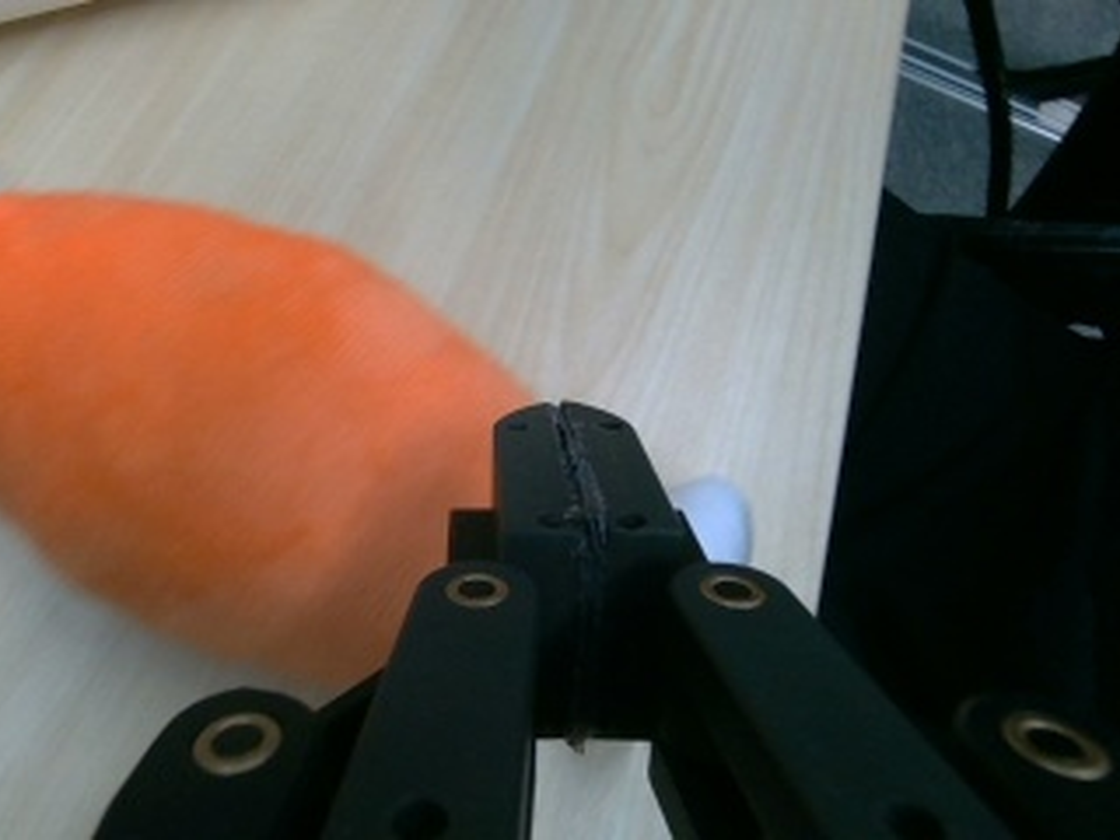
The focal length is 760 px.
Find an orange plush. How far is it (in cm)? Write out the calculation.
Location: (201, 435)
Edges: (18, 523), (224, 215)
Apparent size = √((224 − 18)² + (523 − 215)²) = 371 px
True size ≈ 6.9 cm
Depth = focal length × true size / apparent size = 760 × 6.9 / 371 = 14.1 cm
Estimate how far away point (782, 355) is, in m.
0.199
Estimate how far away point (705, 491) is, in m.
0.171
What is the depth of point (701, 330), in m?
0.197
